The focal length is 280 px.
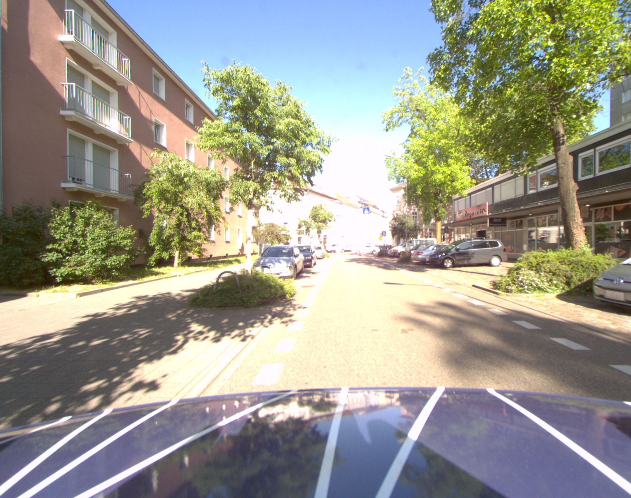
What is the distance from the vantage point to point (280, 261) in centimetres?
1203

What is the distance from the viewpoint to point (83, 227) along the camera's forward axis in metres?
10.3

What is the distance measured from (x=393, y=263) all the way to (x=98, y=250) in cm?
1811

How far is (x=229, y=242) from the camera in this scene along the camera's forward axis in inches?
1107

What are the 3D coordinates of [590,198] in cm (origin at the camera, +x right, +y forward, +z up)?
(1311, 1202, 239)

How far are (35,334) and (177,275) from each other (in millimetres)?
8367

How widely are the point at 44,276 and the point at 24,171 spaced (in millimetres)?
3710

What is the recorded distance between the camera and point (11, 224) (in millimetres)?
9057

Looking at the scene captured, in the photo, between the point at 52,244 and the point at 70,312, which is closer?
the point at 70,312

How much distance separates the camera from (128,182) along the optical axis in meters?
15.3

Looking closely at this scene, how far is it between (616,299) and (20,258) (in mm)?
15164

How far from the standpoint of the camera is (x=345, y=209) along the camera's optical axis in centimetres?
7124

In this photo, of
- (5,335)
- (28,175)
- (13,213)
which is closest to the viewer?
(5,335)

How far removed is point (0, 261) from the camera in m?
9.10

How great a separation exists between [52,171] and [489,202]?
2946cm

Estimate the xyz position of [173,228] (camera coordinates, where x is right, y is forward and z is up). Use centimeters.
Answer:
(-645, 1398, 96)

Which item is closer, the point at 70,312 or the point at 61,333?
the point at 61,333

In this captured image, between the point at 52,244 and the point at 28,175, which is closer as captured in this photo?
the point at 52,244

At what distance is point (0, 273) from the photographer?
892cm

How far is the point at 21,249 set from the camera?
931cm

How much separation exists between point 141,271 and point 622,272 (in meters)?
18.2

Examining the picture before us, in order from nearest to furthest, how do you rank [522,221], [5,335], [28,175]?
[5,335] < [28,175] < [522,221]

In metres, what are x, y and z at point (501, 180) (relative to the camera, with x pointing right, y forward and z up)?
(16.25, 22.83, 5.95)
